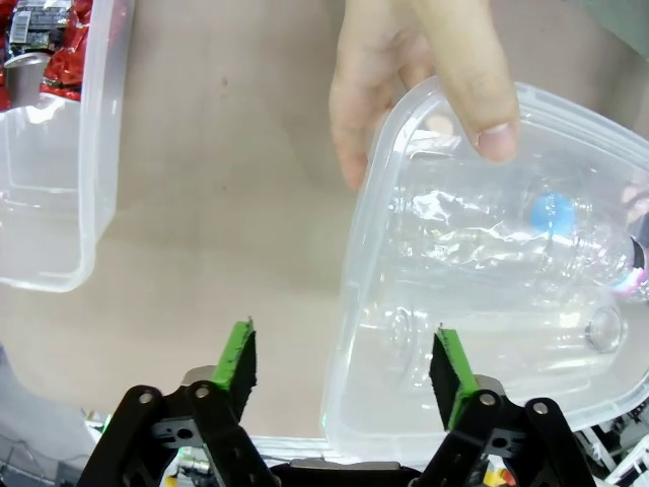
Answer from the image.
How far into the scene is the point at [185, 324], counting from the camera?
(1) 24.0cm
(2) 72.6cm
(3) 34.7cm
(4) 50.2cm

(3) 34.7cm

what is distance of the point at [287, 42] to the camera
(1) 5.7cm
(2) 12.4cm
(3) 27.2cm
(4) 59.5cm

(3) 27.2cm

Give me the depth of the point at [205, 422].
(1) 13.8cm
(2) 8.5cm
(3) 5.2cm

(2) 8.5cm

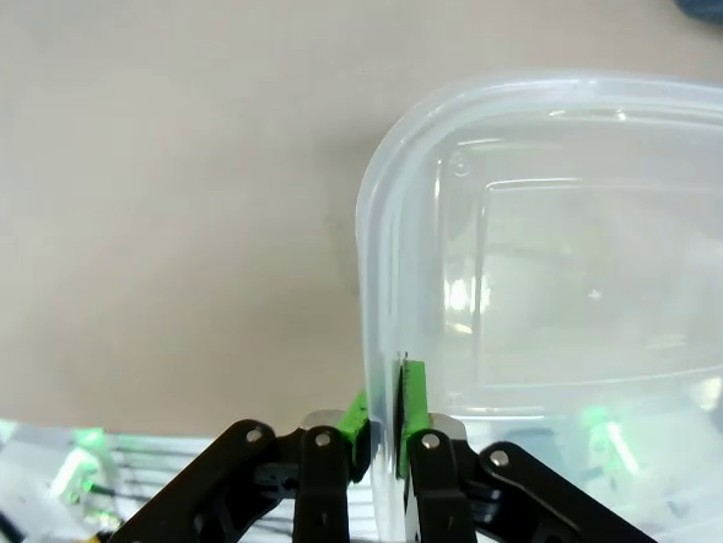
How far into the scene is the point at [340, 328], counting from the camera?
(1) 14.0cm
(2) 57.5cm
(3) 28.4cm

(3) 28.4cm

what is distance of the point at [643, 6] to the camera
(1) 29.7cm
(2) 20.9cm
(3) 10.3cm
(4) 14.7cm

(2) 20.9cm

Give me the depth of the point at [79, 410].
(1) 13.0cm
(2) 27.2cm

(2) 27.2cm

